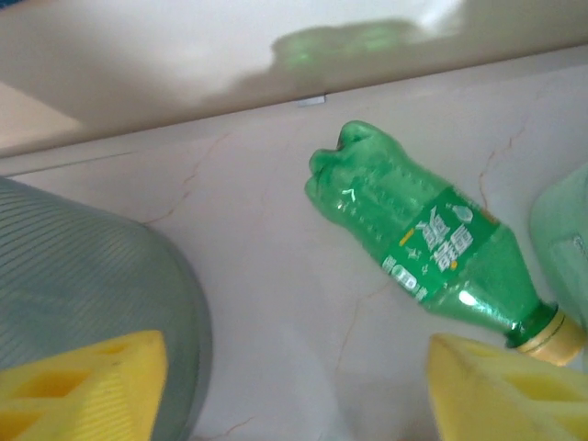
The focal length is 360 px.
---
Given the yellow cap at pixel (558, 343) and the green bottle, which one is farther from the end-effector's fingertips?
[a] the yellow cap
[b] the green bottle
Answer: [a]
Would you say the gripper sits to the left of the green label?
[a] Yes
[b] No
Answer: [a]
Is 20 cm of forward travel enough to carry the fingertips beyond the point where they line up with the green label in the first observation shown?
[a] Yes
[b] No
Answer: [a]
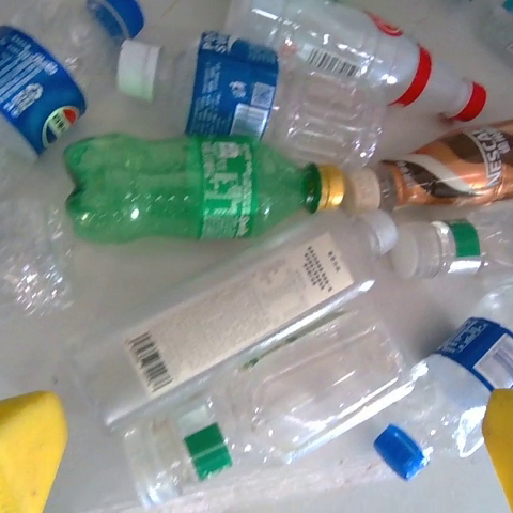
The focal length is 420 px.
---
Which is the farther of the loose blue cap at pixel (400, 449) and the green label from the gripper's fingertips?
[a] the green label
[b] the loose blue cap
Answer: [b]
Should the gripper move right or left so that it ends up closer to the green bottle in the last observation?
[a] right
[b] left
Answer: [b]
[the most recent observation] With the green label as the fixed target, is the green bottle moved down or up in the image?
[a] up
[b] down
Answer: [b]
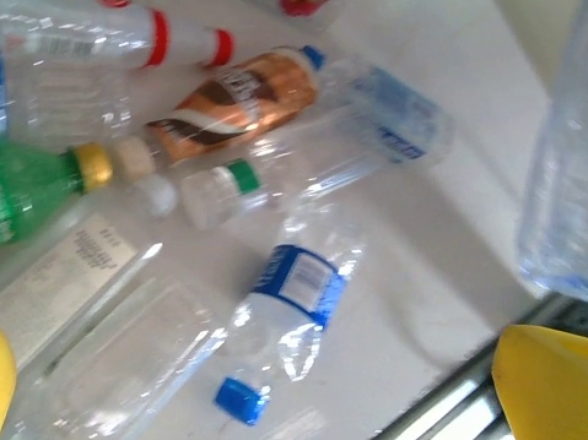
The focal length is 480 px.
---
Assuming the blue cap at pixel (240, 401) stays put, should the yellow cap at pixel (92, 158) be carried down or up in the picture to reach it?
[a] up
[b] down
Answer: [b]
